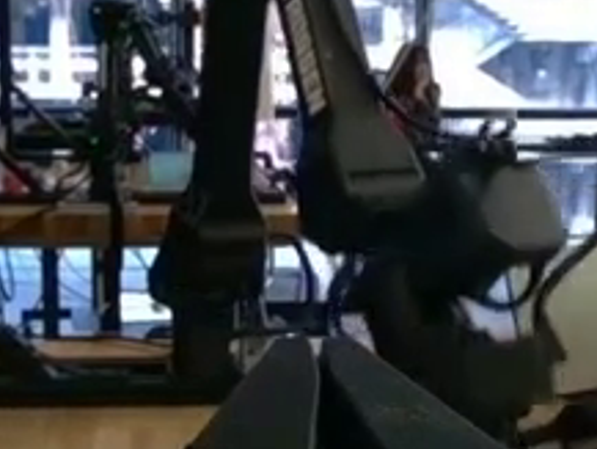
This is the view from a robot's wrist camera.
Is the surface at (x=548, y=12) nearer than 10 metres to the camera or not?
yes

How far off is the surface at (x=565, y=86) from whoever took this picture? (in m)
about 4.38 metres

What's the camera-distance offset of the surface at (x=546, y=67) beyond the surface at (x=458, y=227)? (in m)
about 3.91 metres

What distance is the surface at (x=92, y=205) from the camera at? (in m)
about 1.78 metres

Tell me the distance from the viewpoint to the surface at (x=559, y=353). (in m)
about 0.44 metres

